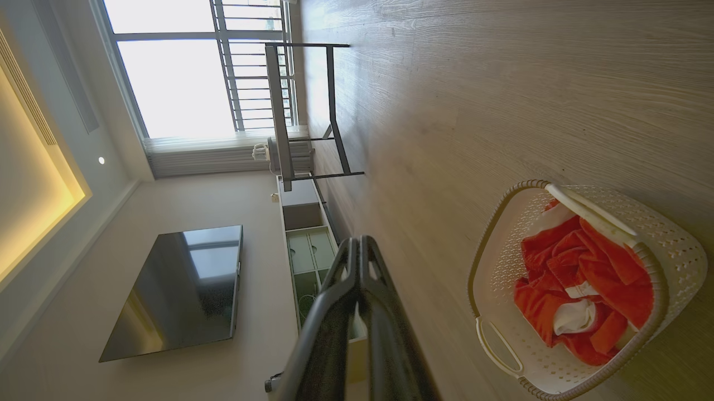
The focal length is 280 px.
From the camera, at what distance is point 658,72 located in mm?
329

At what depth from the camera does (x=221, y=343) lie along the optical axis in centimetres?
165.5

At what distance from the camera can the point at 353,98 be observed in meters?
1.65

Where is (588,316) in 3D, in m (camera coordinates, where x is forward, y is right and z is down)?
(0.398, 0.344, 0.176)

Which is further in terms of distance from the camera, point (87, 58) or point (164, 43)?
point (164, 43)

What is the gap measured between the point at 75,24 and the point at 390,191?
3.28 meters

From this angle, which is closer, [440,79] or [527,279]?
[527,279]

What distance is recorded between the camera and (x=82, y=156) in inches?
96.14

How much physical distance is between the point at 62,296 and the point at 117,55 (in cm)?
238.3

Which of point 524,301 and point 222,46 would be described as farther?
point 222,46

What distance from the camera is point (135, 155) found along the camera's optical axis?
304.8 cm

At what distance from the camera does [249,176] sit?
3485mm

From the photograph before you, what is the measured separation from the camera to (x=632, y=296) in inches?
13.35

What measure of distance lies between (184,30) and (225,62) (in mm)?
480

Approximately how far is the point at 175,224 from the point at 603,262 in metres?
3.07

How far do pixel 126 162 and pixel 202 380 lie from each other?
108.34 inches

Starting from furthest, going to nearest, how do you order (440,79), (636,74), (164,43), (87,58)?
(164,43) > (87,58) > (440,79) > (636,74)

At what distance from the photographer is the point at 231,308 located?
178.0 centimetres

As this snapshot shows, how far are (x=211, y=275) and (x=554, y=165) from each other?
2.17 m

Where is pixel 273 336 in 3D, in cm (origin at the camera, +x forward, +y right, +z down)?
(171.2, -52.6, 86.8)

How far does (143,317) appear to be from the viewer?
168.2cm

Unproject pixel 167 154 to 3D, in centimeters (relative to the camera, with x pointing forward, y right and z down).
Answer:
(324.6, -226.4, -52.5)

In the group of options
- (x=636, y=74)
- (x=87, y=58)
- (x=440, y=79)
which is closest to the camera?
(x=636, y=74)
